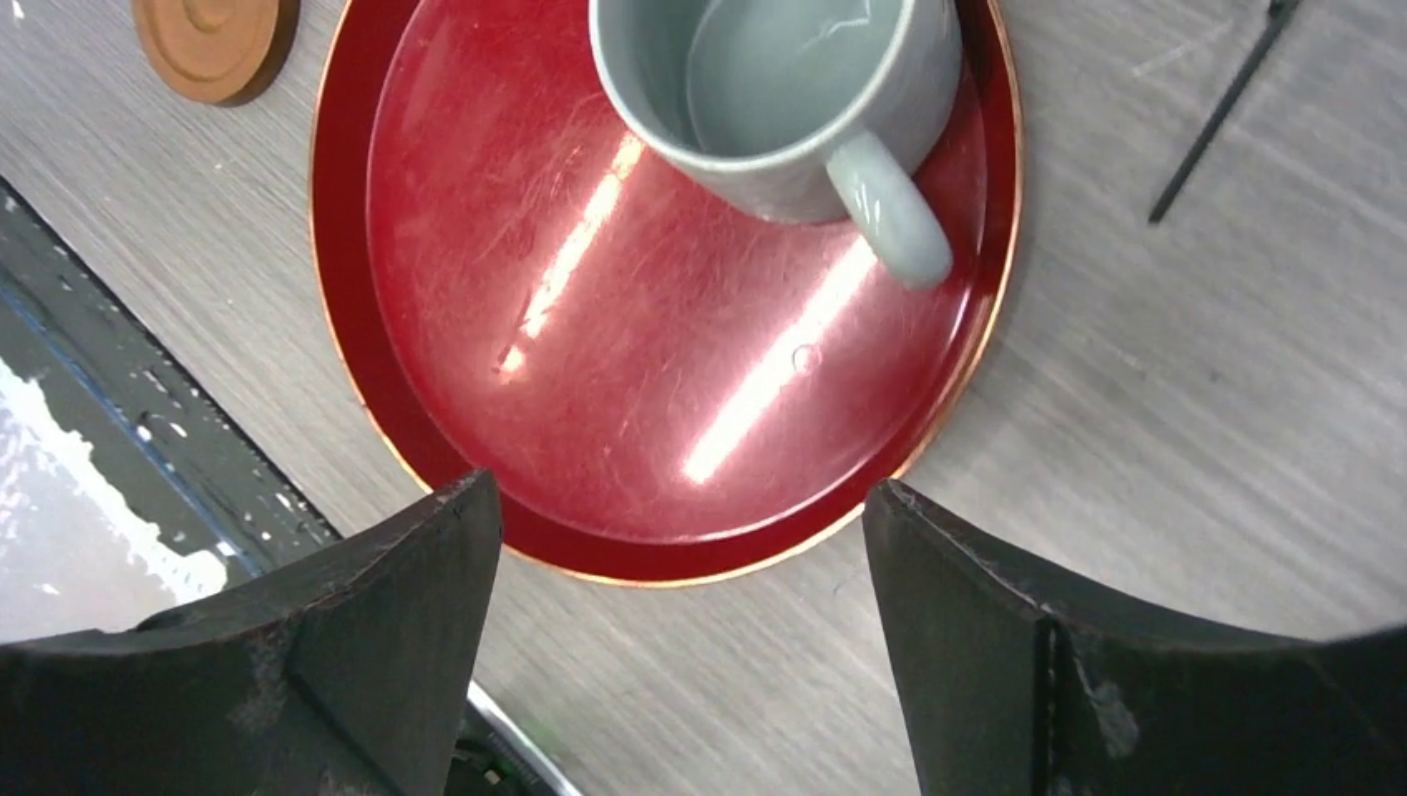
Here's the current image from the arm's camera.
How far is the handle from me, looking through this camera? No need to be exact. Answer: 19 centimetres
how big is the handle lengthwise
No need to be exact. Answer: 5 centimetres
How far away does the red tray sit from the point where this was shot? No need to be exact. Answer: 30 centimetres
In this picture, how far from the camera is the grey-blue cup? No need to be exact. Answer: 26 centimetres
